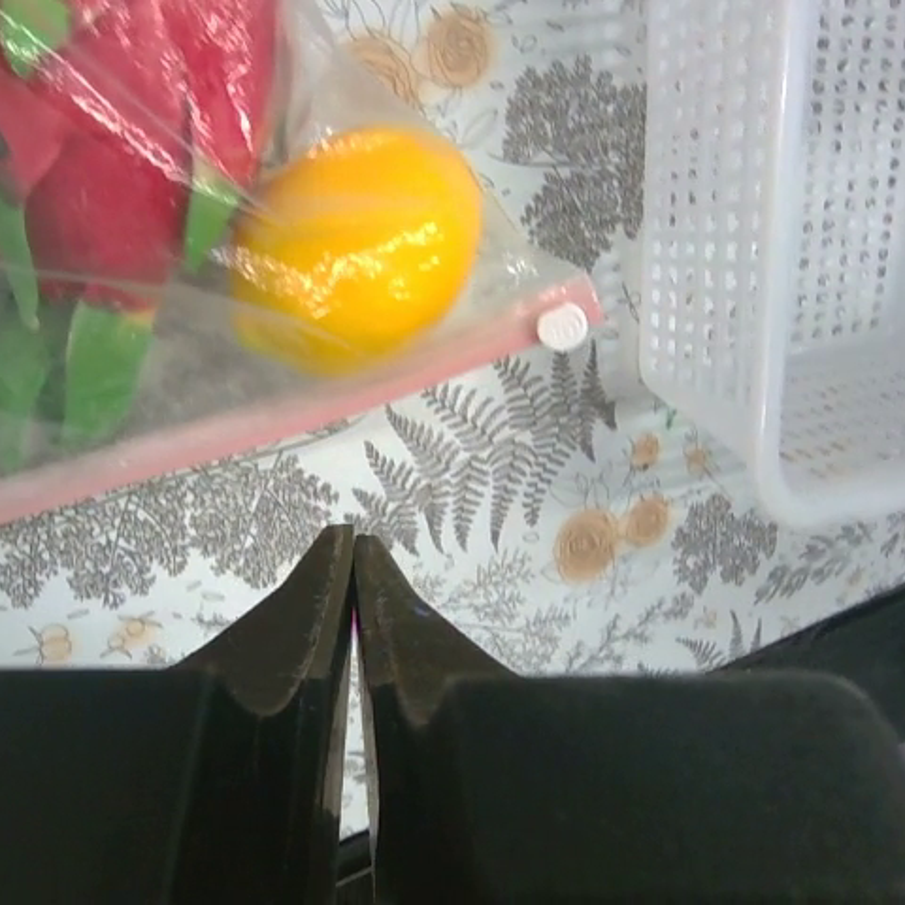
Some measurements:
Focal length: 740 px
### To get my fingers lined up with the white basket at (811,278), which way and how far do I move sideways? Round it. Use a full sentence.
Measured sideways from the fingers, the position of the white basket at (811,278) is 0.24 meters to the right.

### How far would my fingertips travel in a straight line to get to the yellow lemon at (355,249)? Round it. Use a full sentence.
The yellow lemon at (355,249) is located 0.09 meters from the end effector's fingertips.

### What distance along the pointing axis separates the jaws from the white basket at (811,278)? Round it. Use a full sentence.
The fingertips would come level with the white basket at (811,278) after a forward move of 0.25 meters.

